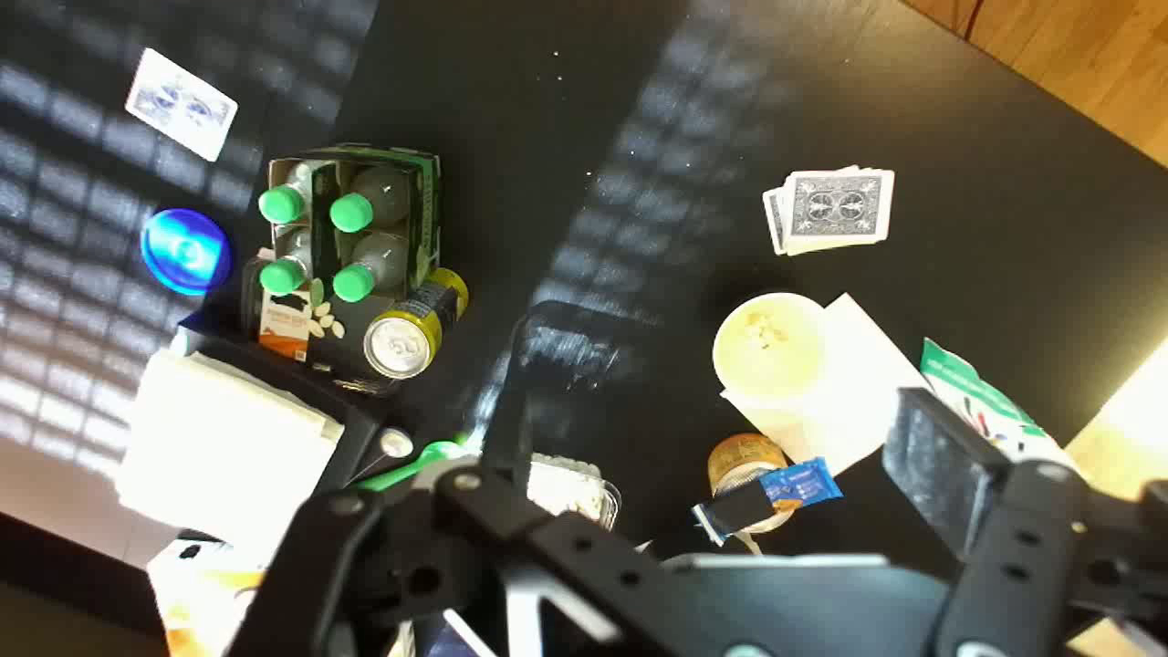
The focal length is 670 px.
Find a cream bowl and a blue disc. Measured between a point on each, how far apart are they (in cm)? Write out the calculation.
Cream bowl: at (769, 341), depth: about 67.1 cm
Blue disc: at (185, 251), depth: about 67.7 cm
Offset in the image plane: about 59.6 cm
Depth offset = 67.7 - 67.1 = 0.6 cm
Distance = sqrt(offset in the image plane^2 + depth offset^2) = sqrt(59.6^2 + 0.6^2) = 59.6 cm
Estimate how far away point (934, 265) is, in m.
0.645
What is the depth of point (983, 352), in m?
0.675
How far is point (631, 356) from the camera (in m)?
0.700
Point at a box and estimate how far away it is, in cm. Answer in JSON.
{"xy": [429, 205], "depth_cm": 60.9}
